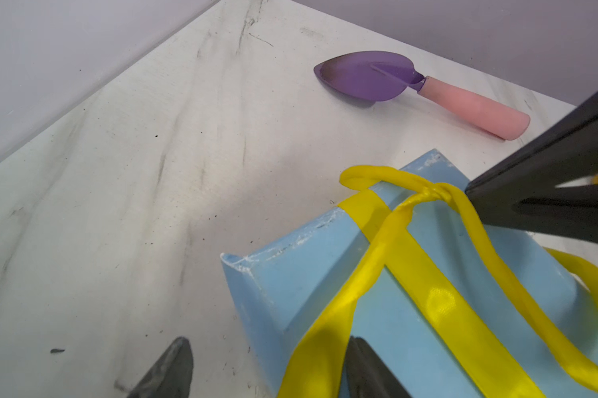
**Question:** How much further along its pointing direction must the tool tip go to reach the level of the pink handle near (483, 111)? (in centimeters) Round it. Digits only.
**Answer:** 20

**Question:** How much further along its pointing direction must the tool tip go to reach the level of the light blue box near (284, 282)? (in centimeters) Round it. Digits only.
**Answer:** 2

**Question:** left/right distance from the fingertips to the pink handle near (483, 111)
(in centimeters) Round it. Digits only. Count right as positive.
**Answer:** 20

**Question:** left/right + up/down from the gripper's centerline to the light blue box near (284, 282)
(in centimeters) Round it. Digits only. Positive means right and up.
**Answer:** 0, 1

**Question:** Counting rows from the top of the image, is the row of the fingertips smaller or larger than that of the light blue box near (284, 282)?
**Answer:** larger

